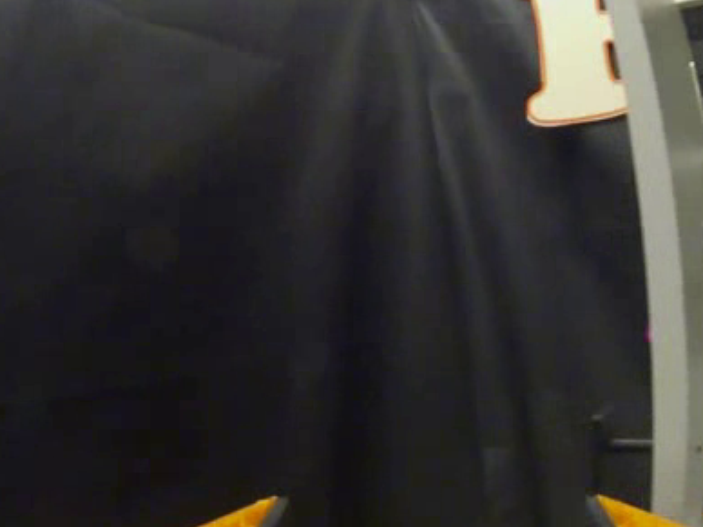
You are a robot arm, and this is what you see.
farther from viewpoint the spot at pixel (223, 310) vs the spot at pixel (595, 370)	spot at pixel (595, 370)
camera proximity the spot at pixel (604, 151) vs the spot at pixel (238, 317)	spot at pixel (238, 317)
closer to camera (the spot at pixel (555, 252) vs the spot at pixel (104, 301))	spot at pixel (104, 301)
